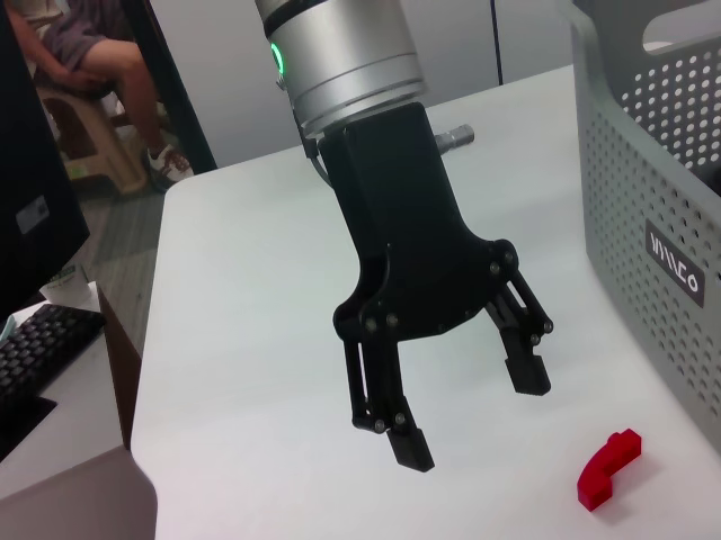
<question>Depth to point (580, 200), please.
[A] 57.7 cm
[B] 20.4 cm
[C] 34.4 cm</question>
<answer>[A]</answer>
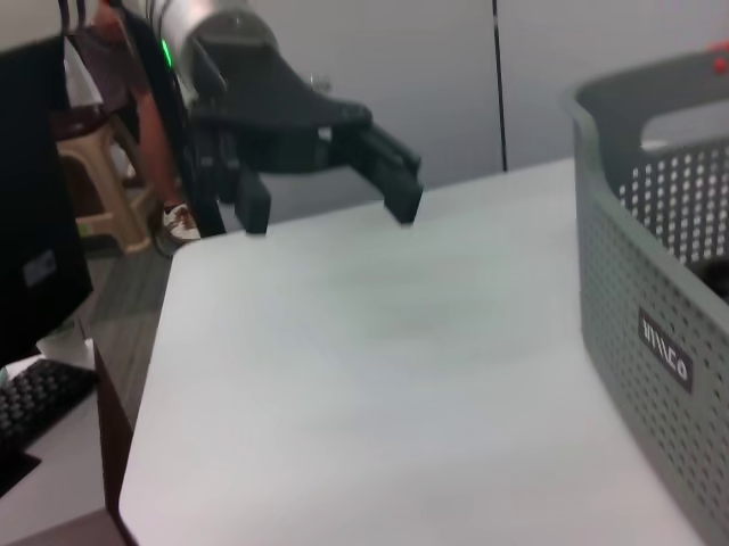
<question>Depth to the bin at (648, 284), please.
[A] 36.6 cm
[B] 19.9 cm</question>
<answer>[A]</answer>
